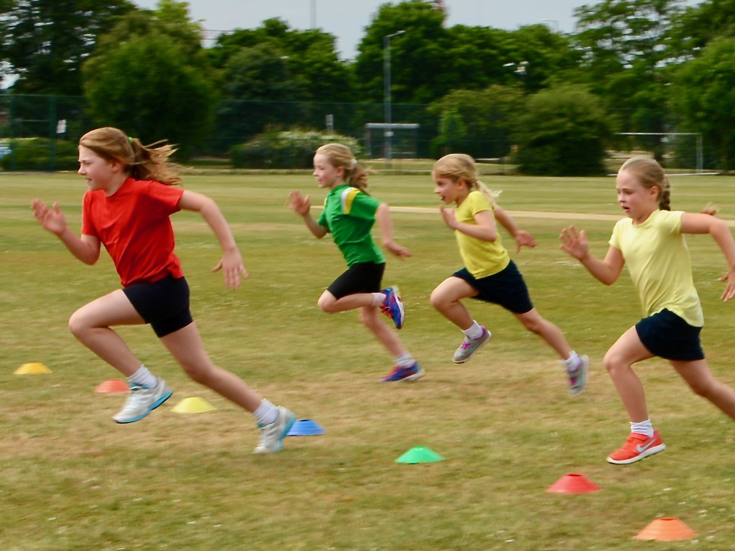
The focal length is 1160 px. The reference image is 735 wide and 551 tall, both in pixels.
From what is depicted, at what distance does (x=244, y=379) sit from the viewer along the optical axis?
24.2 feet

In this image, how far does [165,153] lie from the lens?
5.70 meters

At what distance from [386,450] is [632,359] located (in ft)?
4.07

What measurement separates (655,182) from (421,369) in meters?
2.59

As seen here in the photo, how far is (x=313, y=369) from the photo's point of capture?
7681 millimetres

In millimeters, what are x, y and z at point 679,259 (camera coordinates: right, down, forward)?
(1411, -72, 5255)

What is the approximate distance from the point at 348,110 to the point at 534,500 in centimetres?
5041

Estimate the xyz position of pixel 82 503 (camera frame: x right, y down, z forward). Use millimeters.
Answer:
(-1174, 938, 4763)

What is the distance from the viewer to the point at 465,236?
7.34 metres

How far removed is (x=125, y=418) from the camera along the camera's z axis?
5.59m

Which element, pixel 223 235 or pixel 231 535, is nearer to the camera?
pixel 231 535

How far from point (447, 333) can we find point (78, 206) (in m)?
17.0

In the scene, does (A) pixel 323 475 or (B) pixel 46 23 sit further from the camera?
(B) pixel 46 23

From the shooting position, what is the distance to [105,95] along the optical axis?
160 feet

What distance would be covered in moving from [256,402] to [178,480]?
0.69m

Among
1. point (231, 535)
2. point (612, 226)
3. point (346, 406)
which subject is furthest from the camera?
point (612, 226)

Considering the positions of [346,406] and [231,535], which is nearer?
[231,535]

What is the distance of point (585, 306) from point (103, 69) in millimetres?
45495

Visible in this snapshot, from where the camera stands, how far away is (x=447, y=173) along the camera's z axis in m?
7.23

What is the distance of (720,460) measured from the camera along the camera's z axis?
5.33 m

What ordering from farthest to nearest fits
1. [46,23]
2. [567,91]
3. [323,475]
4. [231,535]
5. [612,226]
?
[46,23] → [567,91] → [612,226] → [323,475] → [231,535]

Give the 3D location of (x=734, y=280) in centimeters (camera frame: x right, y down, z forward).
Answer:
(160, 2, 509)

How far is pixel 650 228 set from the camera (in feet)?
17.3
